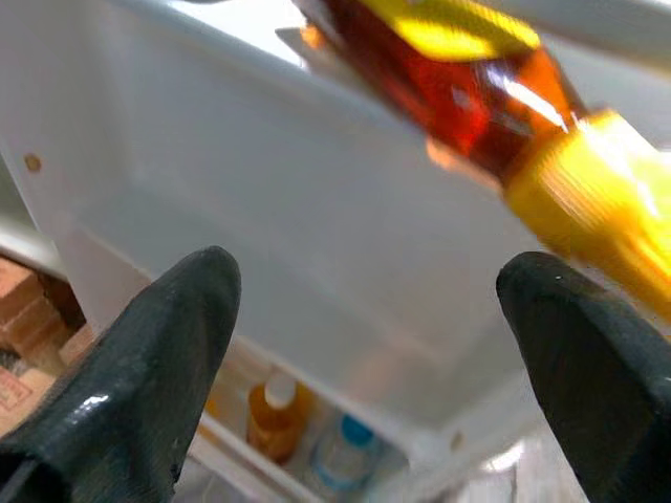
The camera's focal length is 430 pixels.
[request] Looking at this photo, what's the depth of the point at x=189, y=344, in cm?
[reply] about 7.4 centimeters
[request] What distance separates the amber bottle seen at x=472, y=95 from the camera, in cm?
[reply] about 11.9 centimeters
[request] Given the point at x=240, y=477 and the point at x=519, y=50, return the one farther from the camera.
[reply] the point at x=240, y=477
